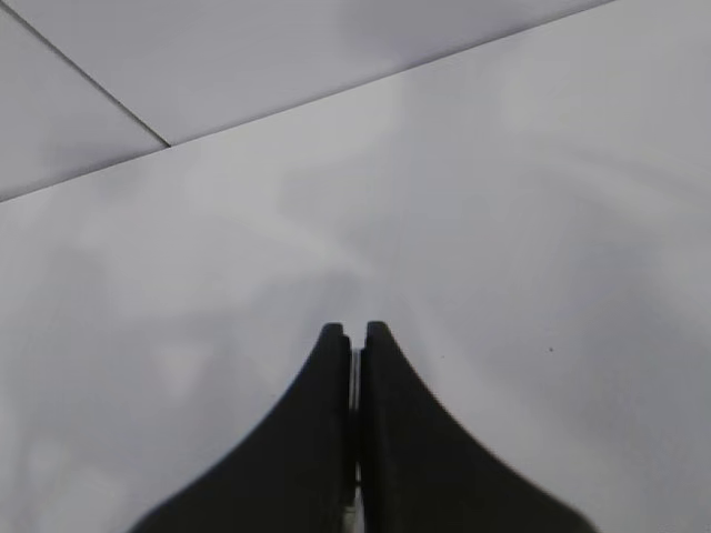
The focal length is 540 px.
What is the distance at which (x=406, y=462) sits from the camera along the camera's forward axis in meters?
0.070

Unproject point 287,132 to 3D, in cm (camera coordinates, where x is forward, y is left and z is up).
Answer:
(31.5, 4.1, 6.6)

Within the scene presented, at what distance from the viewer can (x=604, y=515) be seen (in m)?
0.197

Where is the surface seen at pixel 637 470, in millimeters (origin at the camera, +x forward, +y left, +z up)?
(199, -101, -81)

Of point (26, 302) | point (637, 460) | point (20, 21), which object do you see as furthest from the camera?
point (26, 302)

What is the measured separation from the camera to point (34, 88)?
0.298 meters

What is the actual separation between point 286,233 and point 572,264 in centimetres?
14.1

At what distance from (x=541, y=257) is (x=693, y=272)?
0.057 m

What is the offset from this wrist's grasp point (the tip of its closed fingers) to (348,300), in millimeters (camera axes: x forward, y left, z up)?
(141, 3, 0)

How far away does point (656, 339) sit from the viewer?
213 mm

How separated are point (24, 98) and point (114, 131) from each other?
0.163ft

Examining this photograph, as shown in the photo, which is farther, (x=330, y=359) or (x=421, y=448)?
(x=330, y=359)

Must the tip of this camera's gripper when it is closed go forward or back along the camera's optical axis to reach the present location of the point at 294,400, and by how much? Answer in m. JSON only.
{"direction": "back", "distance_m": 0.034}

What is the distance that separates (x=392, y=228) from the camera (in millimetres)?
269

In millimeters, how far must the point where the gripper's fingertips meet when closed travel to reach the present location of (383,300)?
135

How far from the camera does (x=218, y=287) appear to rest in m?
0.289

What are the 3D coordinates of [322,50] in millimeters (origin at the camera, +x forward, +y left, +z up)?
(293, 19, 105)

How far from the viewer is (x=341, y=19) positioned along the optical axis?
27.6 cm

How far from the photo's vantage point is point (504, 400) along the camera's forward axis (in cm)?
22.2

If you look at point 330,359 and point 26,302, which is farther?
point 26,302

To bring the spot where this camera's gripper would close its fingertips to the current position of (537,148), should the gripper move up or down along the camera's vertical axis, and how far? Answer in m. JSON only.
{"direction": "up", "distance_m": 0.072}

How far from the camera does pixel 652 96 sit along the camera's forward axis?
252mm

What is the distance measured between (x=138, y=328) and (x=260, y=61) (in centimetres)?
15.8

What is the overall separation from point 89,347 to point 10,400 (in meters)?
0.054

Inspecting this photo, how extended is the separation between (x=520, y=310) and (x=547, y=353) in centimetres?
2.1

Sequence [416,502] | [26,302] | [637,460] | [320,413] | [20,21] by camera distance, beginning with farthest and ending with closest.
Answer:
1. [26,302]
2. [20,21]
3. [637,460]
4. [320,413]
5. [416,502]

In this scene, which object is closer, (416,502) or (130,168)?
(416,502)
